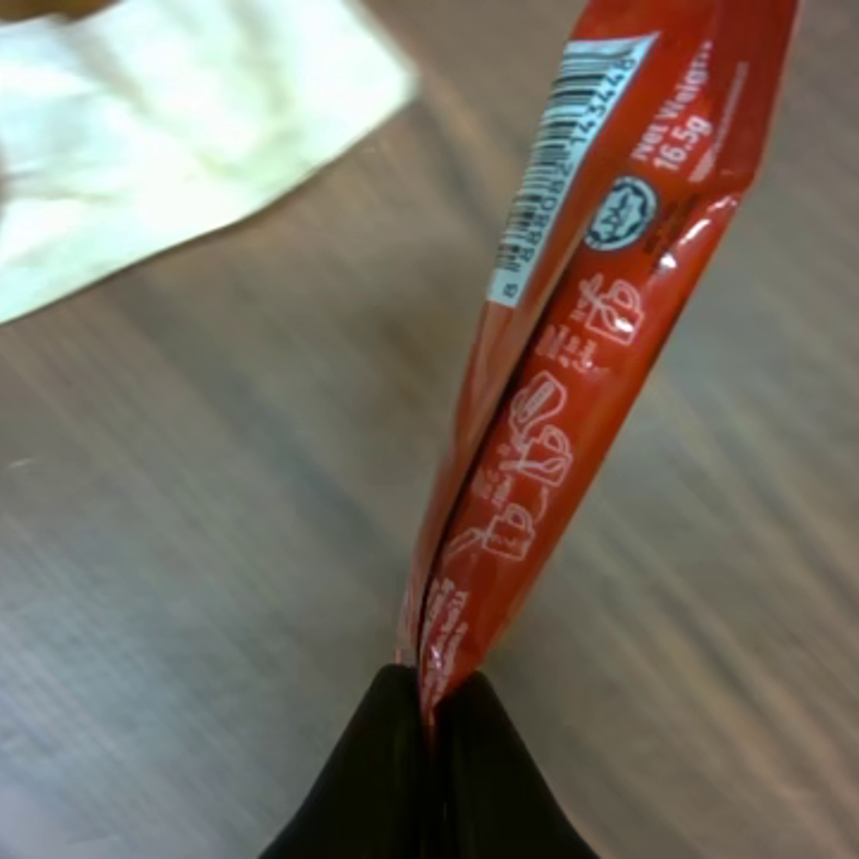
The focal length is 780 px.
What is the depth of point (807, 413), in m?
0.160
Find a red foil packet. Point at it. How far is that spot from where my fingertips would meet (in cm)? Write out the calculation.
Where the fingertips would meet: at (440, 710), depth ≈ 9.5 cm
Red foil packet: at (652, 130), depth ≈ 7.4 cm
Ahead = object depth - fingertip depth = 7.4 - 9.5 = -2.1 cm
Right of the fingertips ≈ 2.0 cm
Down from the fingertips ≈ -6.3 cm
Straight-line distance = √(ahead² + right² + down²) = √((-2.1)² + 2.0² + (-6.3)²) = 6.9 cm
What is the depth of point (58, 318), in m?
0.159
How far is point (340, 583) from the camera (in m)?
0.162
